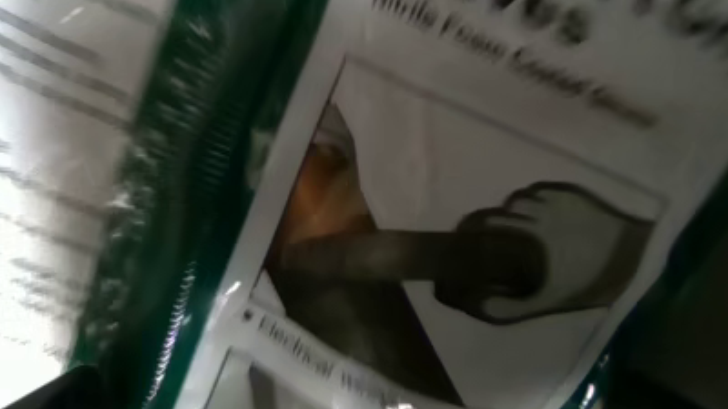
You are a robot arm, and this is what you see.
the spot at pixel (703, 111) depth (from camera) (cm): 8.0
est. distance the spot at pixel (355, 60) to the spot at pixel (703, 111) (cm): 4.7
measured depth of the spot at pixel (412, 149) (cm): 8.0
